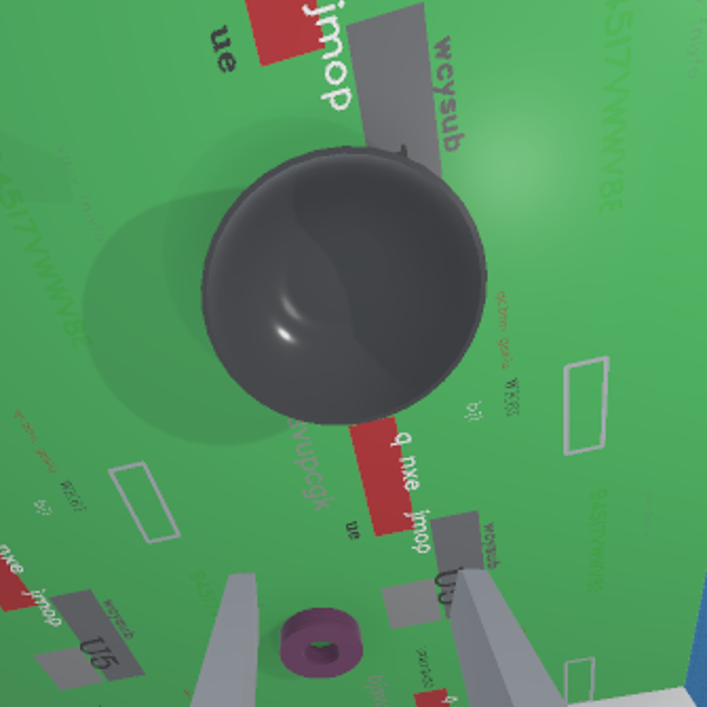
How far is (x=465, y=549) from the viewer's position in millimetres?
446

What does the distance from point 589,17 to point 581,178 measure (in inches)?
2.79

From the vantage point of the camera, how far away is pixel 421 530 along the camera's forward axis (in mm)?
433

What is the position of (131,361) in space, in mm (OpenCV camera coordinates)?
(-139, 8, 352)

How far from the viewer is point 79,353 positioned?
34.6cm

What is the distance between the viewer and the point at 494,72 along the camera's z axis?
314 mm

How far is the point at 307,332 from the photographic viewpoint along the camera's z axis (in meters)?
0.35

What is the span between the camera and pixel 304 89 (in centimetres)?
30.6

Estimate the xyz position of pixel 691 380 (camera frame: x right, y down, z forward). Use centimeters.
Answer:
(21.9, 2.3, 40.2)

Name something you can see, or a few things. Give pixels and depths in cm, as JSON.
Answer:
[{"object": "bowl", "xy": [345, 285], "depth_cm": 34.4}]

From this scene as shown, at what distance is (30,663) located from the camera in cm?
45.5

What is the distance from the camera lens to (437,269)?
33.0 cm
